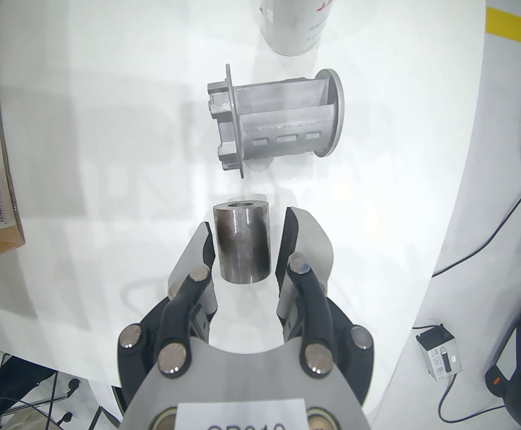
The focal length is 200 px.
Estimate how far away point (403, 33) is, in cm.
12.1
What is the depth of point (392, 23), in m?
0.12
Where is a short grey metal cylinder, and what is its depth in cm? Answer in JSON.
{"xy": [241, 223], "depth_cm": 10.7}
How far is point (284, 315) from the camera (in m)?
0.09
